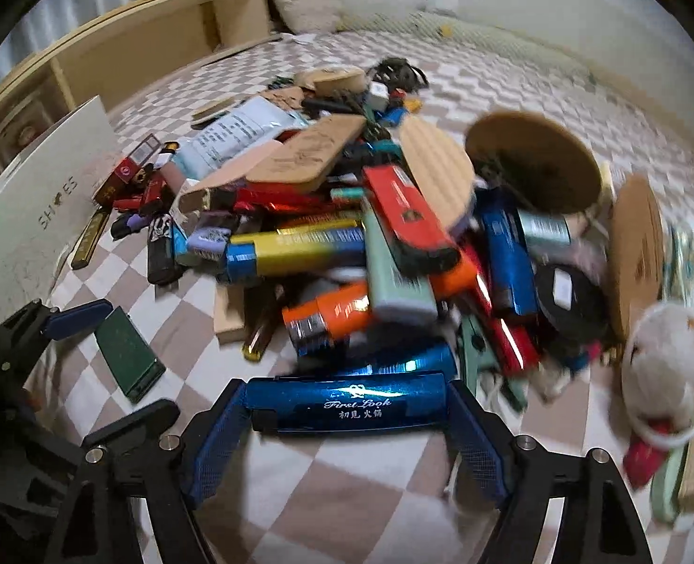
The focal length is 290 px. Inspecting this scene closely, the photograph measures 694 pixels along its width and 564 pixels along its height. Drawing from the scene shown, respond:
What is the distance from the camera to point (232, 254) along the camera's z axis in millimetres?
109

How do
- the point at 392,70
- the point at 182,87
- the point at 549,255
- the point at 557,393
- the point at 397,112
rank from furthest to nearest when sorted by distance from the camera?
the point at 182,87 > the point at 392,70 > the point at 397,112 > the point at 549,255 > the point at 557,393

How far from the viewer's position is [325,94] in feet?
0.97

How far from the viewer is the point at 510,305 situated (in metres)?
0.10

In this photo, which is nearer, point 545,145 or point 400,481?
point 400,481

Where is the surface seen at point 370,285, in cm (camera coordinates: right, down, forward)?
(0.8, 0.1, 9.8)

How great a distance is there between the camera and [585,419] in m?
0.10

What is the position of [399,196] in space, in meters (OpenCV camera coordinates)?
(0.021, -0.036, 0.117)

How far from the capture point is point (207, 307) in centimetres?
15.5

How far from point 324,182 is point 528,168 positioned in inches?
4.92

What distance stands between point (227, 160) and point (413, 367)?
196 mm

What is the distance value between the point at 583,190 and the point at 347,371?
0.17 metres

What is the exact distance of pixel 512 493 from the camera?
5.0 cm

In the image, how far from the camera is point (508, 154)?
5.72 inches

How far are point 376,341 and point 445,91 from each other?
15.59 inches

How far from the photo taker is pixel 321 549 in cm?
7.6

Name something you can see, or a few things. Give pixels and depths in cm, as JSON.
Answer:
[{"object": "shiny blue lighter", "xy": [345, 402], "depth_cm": 10.0}]

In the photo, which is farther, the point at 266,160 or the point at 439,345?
the point at 266,160
